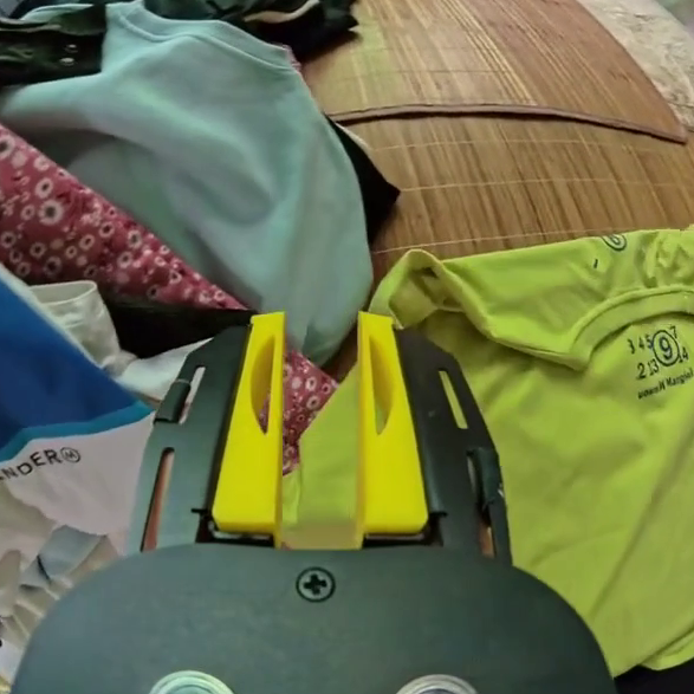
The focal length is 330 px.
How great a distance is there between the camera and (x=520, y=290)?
1.121ft

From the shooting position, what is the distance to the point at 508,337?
0.338 meters

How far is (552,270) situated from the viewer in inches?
13.38

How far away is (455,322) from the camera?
0.348 metres

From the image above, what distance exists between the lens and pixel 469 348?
1.139 feet

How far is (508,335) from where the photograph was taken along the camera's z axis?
1.110 ft

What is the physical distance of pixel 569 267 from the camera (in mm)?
343
